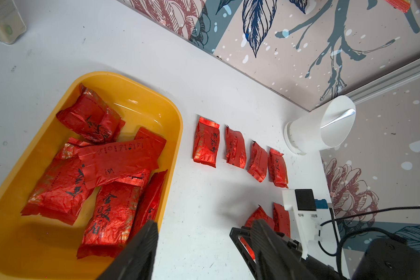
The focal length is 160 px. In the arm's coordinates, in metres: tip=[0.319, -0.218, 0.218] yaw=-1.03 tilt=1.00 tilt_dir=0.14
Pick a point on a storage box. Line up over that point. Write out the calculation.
Storage box: pixel (176, 115)
Spot straight below the gripper: (140, 217)
Gap right in the picture: about 0.027 m
Gap up in the picture: about 0.159 m
Picture right, in the arm's axes = (cos(yaw), sin(yaw)) = (cos(-1.03), sin(-1.03)) = (0.515, -0.857)
Picture up, in the arm's axes = (-sin(yaw), cos(yaw)) = (0.857, 0.515)
Move = gap right * picture right + gap up * picture up = 0.027 * (0.515, -0.857) + 0.159 * (0.857, 0.515) = (0.150, 0.059) m
Target = tip + move = (0.319, -0.218) + (0.150, 0.059) = (0.469, -0.159) m
Length of the move = sqrt(0.150^2 + 0.059^2) = 0.161 m
Lined up before moving (within 0.02 m)? 0.161 >= 0.02, so no
